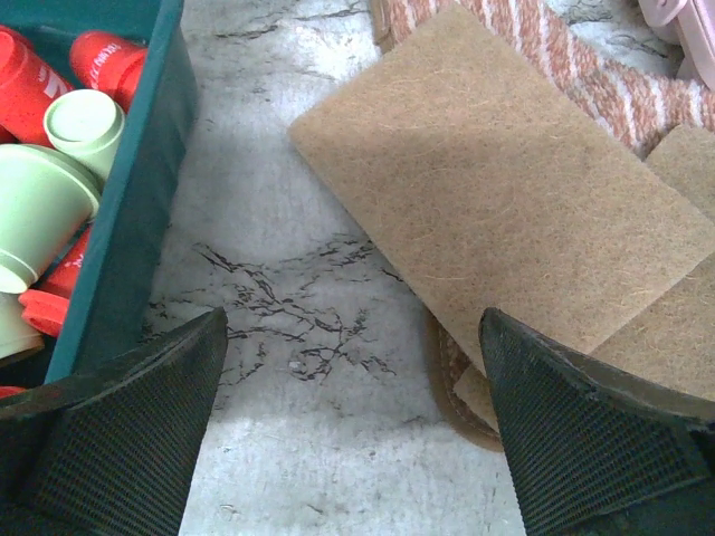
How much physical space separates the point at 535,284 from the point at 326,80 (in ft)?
0.443

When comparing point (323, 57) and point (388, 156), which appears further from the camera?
point (323, 57)

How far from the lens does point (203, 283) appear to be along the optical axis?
182 mm

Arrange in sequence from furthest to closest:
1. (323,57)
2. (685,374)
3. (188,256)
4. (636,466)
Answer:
(323,57), (188,256), (685,374), (636,466)

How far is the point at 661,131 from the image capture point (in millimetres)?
185

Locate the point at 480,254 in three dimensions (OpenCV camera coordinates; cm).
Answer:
(4.6, -0.6, 16.7)

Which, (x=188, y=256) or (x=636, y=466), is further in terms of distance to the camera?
(x=188, y=256)

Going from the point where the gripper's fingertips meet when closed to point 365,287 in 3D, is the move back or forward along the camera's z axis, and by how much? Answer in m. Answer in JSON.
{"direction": "forward", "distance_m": 0.037}

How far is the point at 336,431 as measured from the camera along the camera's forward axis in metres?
0.171

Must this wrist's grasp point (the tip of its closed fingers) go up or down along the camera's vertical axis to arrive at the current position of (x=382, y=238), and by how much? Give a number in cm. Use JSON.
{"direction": "up", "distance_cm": 3.1}

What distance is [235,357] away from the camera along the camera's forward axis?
0.575 feet

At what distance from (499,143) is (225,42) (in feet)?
0.461

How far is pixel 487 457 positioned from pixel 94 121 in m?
0.189

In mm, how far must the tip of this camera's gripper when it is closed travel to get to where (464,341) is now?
46

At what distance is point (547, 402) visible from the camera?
0.097 m

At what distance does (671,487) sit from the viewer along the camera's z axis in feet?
0.199

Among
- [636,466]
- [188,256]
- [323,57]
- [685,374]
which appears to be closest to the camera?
[636,466]

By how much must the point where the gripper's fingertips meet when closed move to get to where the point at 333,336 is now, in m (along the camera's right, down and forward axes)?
(-0.005, 0.009, 0.031)

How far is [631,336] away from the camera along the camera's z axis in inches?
6.17

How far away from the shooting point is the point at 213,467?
0.165 m

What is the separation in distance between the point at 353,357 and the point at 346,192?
0.068m

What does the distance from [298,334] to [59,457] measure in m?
0.115

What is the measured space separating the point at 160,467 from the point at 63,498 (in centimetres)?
3.3

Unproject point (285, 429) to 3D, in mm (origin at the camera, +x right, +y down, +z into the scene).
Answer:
(-29, 62, 170)

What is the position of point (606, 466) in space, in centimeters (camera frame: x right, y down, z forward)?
(4.2, 3.4, 7.4)

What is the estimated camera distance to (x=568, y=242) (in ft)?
0.534

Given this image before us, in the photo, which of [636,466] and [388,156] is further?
[388,156]
